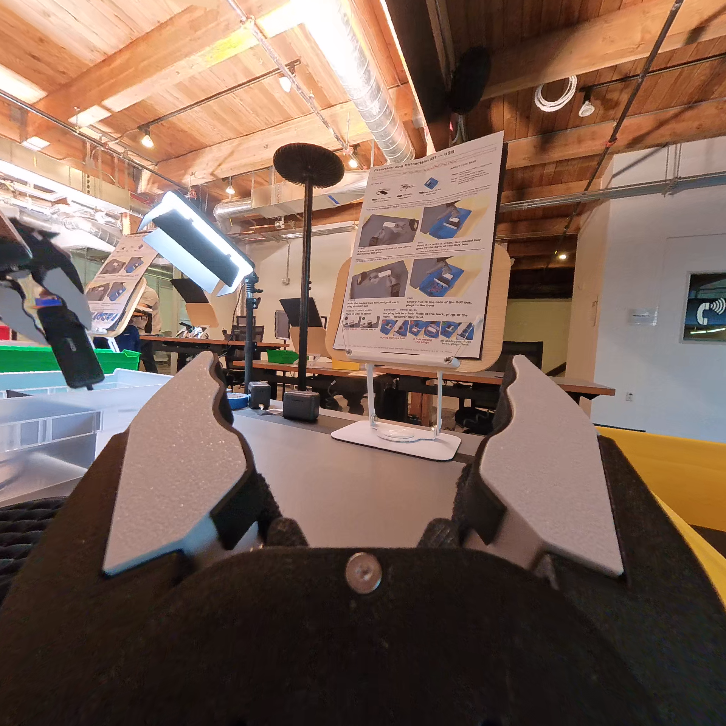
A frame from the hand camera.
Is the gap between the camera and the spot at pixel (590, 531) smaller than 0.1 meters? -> Yep
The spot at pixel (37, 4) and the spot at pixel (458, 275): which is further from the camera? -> The spot at pixel (37, 4)
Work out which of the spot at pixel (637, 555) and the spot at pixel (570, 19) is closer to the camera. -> The spot at pixel (637, 555)
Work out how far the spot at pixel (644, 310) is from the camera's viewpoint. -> 3.71 meters
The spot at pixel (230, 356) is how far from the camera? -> 2.65 meters
